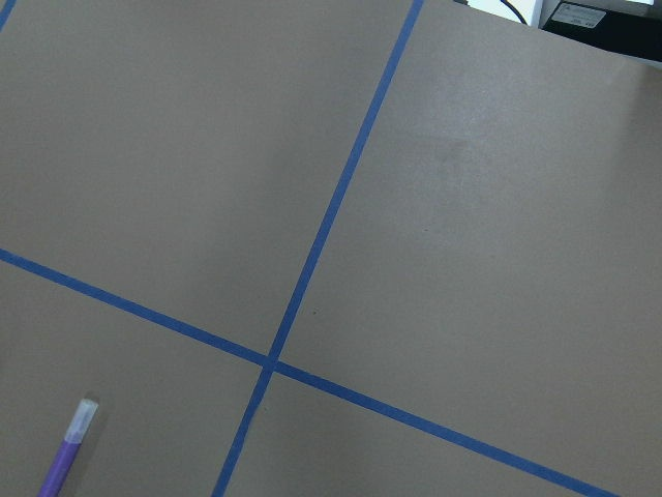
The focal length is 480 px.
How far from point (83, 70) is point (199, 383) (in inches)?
13.24

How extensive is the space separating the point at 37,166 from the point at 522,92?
48.5 cm

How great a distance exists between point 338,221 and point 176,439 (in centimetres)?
24.8

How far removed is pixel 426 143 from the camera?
1.525 feet

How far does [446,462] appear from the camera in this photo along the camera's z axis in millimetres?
420

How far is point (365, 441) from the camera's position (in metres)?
0.42

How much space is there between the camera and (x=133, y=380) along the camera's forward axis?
43.8cm

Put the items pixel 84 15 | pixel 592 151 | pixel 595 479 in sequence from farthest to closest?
1. pixel 84 15
2. pixel 592 151
3. pixel 595 479

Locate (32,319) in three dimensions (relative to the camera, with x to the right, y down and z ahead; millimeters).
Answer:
(-282, 69, 449)

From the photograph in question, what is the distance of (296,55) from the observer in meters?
0.48

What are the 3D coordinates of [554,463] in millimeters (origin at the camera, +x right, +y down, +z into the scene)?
(196, 190, 417)

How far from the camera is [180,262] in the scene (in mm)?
454

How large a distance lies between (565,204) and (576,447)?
0.720 ft

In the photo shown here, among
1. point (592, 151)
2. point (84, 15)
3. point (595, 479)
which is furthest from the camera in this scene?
point (84, 15)

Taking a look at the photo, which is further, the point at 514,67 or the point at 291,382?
the point at 514,67

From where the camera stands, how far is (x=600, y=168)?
0.46 m

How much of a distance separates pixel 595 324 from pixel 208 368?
13.99 inches

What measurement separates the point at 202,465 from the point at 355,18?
455 mm

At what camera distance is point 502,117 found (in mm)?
467

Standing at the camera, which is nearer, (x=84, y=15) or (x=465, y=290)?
(x=465, y=290)

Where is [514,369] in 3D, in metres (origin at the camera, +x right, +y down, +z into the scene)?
(0.165, 0.110, 0.430)

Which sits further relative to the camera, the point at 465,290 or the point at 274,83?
the point at 274,83

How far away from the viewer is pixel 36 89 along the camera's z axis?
19.10 inches
